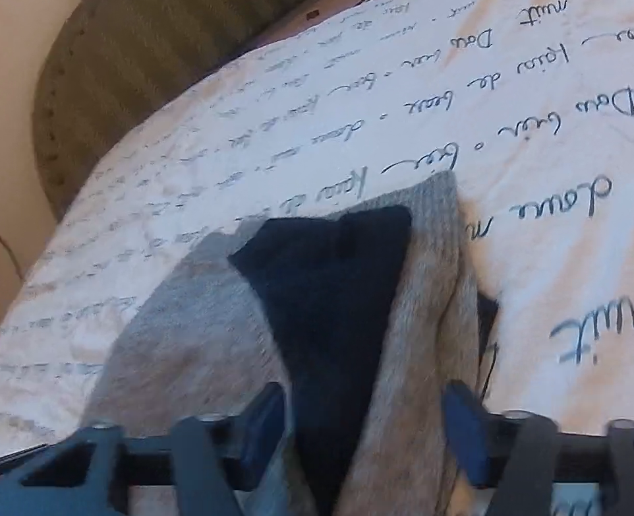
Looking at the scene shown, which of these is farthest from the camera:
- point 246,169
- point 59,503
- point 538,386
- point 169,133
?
point 169,133

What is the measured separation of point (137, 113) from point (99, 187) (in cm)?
29.9

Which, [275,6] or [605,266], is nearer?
[605,266]

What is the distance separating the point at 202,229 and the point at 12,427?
0.971ft

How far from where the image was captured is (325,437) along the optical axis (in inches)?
5.75

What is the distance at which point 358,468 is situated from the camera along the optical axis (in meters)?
0.134

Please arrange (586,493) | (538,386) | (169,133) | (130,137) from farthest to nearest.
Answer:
(130,137), (169,133), (538,386), (586,493)

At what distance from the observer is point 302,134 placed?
39.8 cm

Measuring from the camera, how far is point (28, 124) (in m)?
0.915

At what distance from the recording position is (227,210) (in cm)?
39.8

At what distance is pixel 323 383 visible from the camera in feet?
0.536

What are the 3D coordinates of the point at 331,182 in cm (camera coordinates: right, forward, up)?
(0.9, 32.1, 5.0)

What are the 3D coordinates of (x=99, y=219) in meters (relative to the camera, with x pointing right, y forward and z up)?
(-0.306, 0.645, 0.056)

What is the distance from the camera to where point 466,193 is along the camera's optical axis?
23.7 centimetres

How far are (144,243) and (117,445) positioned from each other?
0.411 metres

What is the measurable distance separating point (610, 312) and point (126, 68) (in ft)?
3.390

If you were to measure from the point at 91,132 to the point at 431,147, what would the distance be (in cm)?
90.7

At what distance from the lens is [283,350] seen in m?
0.188

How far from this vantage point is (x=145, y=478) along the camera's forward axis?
0.086 m

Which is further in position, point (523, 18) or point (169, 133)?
point (169, 133)

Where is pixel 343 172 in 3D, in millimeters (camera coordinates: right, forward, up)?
(17, 320, 56)

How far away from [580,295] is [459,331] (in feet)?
0.155

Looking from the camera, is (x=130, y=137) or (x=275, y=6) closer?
(x=130, y=137)
